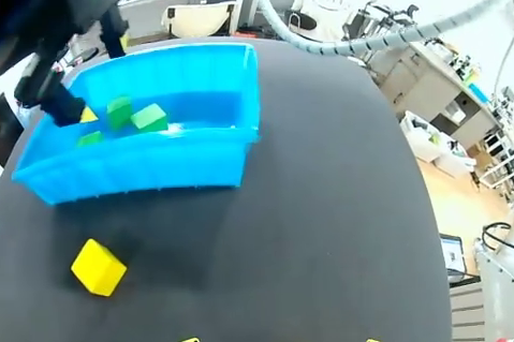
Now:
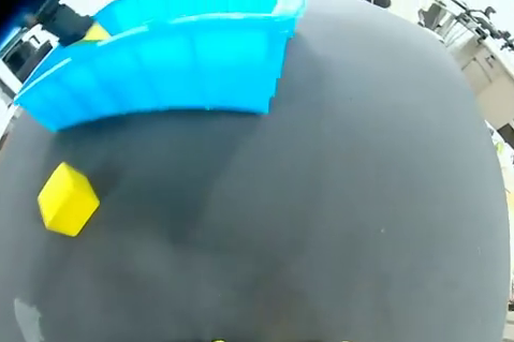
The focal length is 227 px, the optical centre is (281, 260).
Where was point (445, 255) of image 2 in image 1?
[381, 257]
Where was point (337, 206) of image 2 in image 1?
[297, 244]
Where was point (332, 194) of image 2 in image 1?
[292, 237]
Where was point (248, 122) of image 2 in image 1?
[226, 193]
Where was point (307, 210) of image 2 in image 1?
[278, 251]
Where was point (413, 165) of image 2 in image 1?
[346, 200]
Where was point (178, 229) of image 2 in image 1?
[197, 279]
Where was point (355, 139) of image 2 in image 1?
[302, 192]
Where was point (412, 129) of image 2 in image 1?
[343, 170]
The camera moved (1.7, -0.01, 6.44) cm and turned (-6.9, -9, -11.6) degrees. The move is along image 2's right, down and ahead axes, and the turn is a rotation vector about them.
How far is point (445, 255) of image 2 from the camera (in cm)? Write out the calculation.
In image 1: (381, 257)
Lens distortion: too large to triangulate
Estimated depth ≈ 13.1 cm
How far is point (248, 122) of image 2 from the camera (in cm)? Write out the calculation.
In image 1: (226, 193)
Lens distortion: too large to triangulate
Estimated depth ≈ 12.4 cm
